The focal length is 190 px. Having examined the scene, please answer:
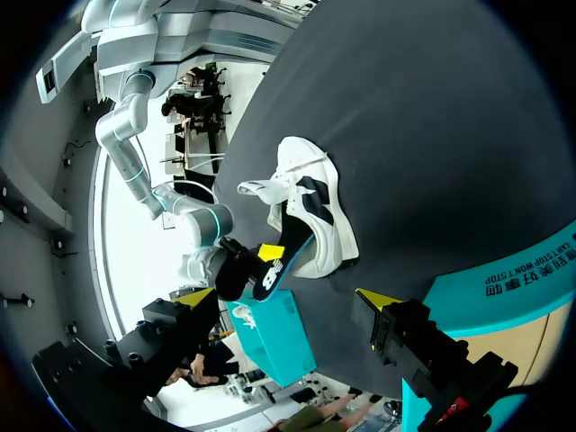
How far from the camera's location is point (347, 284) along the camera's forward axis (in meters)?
0.357

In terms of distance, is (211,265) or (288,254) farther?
(211,265)

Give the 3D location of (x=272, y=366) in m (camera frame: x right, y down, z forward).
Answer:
(-0.051, 0.537, 0.546)

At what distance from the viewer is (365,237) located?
311mm

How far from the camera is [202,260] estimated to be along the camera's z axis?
0.398 meters

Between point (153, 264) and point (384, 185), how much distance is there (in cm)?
331.3

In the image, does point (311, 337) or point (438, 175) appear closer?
point (438, 175)

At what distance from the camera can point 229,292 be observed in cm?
33.1

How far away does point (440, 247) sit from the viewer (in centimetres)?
19.9

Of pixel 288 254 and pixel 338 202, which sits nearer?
pixel 288 254

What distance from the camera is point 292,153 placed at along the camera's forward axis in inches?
13.76

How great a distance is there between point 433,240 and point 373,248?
4.29 inches

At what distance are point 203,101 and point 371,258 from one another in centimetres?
383.0

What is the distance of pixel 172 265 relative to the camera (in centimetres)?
266.0

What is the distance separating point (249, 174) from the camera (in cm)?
65.5

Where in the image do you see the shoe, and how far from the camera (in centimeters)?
(315,211), 31.0 centimeters

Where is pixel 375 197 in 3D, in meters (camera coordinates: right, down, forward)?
(0.145, -0.037, 0.283)

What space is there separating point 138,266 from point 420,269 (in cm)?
344.7
